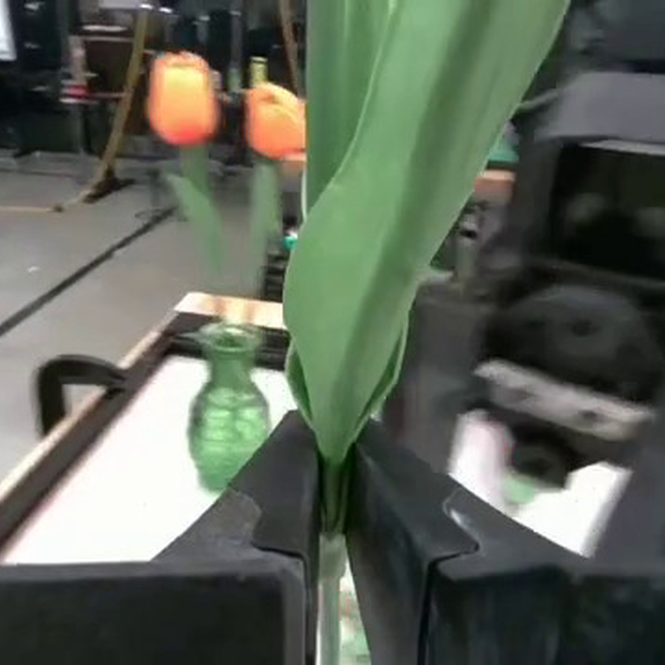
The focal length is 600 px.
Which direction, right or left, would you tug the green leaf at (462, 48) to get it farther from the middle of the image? Right.
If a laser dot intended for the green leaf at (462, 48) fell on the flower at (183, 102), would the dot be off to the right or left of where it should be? Left.
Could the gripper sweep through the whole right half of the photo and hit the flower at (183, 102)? No.
